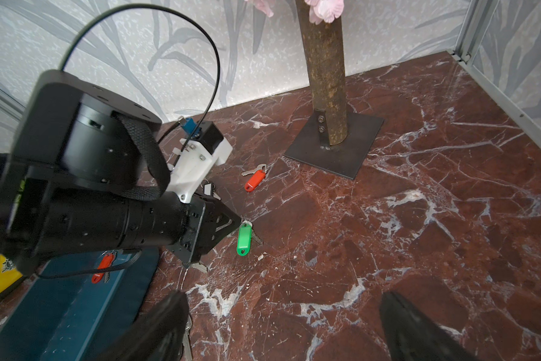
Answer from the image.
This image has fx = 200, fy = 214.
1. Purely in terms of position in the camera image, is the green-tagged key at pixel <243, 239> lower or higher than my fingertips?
higher
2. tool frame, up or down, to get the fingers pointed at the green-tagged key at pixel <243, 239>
down
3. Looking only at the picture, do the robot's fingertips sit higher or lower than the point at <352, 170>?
lower
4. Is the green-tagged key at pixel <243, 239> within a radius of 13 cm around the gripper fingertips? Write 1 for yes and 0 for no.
0
